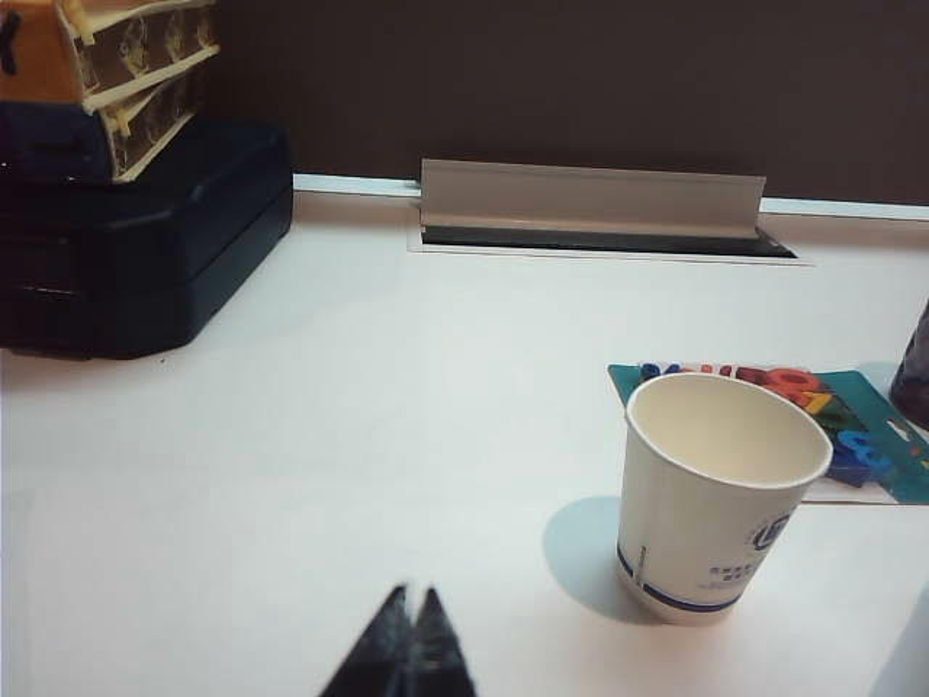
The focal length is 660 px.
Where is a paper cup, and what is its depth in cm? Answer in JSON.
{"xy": [711, 494], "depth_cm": 22.9}
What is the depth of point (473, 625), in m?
0.267
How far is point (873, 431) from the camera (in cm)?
40.7
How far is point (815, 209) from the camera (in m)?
0.780
